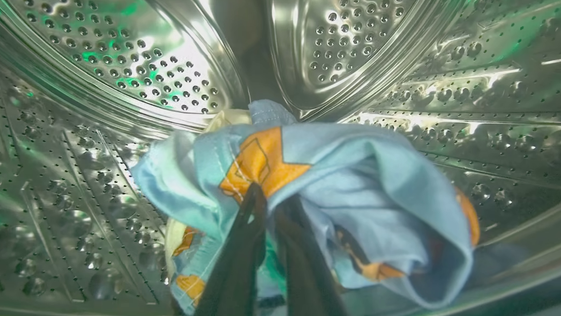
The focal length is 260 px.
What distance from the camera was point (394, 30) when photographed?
0.904 feet

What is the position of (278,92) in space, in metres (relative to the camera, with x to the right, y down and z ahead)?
(-0.002, -0.075, 0.298)

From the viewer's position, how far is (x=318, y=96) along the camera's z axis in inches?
13.07

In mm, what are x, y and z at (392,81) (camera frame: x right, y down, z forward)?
(128, -88, 297)

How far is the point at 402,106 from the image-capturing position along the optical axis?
28.4cm

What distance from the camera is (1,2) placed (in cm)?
20.6

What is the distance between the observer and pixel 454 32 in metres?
0.24

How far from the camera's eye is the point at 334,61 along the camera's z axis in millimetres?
301

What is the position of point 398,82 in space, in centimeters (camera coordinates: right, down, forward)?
(13.4, -8.5, 29.4)

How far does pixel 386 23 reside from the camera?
0.27 meters

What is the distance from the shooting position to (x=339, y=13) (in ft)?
0.88

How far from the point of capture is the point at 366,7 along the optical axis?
10.55 inches
